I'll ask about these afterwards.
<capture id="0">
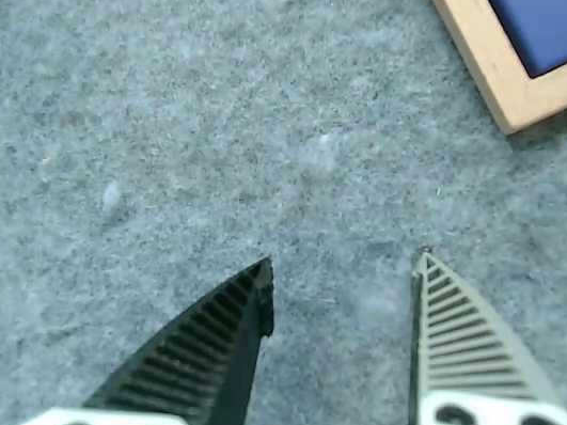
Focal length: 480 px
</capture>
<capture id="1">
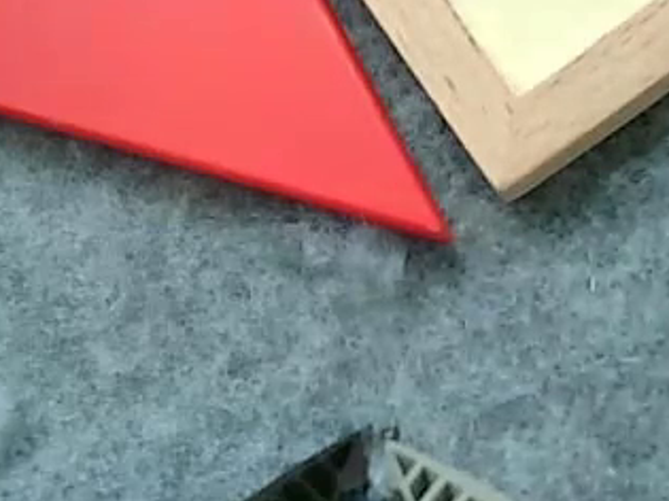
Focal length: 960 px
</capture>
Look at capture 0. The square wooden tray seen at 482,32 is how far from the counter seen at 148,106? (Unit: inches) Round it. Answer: 4 inches
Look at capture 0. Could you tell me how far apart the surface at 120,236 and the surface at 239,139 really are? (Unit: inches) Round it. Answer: 2 inches
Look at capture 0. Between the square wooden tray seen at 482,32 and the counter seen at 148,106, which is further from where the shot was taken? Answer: the counter
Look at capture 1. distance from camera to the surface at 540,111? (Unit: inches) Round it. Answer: 5 inches
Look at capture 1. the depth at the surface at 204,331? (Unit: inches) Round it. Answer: 6 inches
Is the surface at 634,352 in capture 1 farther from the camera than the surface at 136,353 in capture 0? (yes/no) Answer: yes
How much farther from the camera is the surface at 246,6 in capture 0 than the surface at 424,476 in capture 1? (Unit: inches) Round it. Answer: 1 inch
